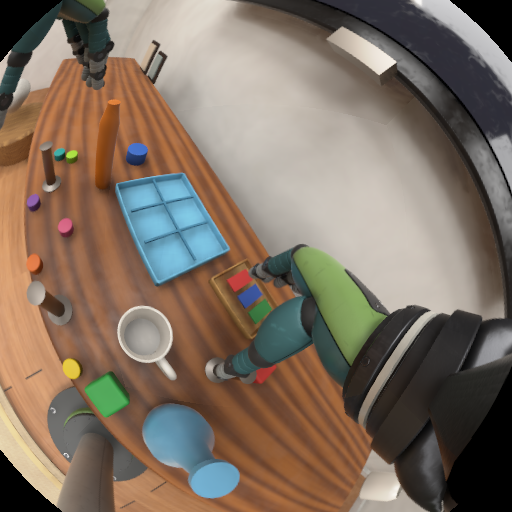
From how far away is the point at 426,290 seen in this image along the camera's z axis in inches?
17.76

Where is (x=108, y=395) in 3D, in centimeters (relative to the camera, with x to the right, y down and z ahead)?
(-17.1, 16.1, 13.5)

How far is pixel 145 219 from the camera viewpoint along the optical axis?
1.004ft

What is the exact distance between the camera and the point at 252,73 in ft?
1.746

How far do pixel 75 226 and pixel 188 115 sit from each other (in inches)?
36.97

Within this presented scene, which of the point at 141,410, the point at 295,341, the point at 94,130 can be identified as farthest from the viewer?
the point at 94,130

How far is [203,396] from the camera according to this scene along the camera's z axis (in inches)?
9.39

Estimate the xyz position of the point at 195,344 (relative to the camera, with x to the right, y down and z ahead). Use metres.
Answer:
(-0.096, 0.140, 0.275)

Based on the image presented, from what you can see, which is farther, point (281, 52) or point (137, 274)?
point (281, 52)

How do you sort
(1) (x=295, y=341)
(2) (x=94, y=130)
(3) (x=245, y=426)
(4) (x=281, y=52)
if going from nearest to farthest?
(1) (x=295, y=341), (3) (x=245, y=426), (2) (x=94, y=130), (4) (x=281, y=52)

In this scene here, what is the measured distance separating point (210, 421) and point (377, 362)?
1.004 ft

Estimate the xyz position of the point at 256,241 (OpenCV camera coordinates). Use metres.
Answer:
(0.001, -0.035, 0.462)

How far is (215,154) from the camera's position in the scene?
0.805 meters

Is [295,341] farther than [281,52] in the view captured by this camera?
No

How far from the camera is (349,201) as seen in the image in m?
0.541

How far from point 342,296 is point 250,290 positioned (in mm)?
286

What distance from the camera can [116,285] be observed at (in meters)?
0.237

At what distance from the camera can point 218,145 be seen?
775 mm

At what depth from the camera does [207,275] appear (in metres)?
0.344

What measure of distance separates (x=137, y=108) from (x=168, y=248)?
1.720 feet

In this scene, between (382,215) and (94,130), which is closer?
(94,130)

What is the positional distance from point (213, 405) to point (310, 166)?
67.9cm

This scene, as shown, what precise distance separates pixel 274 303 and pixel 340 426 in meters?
0.423
